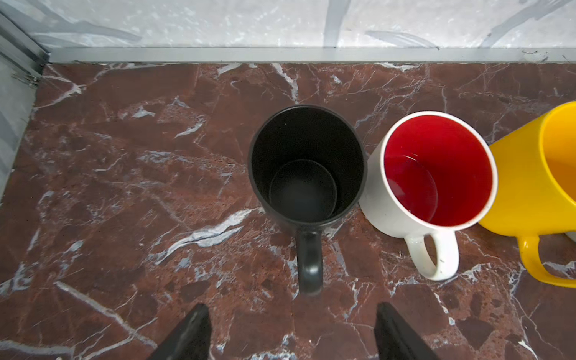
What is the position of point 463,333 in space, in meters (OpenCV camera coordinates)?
(0.155, 0.126, 0.229)

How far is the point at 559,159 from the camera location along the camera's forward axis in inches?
8.49

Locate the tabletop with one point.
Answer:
(125, 189)

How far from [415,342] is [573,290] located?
28.5 centimetres

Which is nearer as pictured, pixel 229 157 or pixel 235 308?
pixel 235 308

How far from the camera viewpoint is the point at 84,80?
0.308 metres

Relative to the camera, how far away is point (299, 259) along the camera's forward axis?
178mm

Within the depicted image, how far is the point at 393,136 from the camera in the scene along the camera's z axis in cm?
20.9

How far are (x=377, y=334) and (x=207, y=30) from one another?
34.5cm

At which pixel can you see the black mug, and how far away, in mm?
(306,165), 260 mm

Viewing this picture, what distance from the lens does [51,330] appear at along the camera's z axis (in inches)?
9.39

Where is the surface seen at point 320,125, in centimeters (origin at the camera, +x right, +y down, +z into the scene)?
(2.5, -3.9, 19.9)

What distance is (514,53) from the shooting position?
32.2cm

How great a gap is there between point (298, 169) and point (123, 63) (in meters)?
0.249

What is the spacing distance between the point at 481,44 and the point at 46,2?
0.520 meters

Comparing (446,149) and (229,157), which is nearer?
(446,149)

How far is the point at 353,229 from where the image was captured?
0.256 metres

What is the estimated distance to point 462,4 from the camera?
0.280 meters

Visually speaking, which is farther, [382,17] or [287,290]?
[382,17]
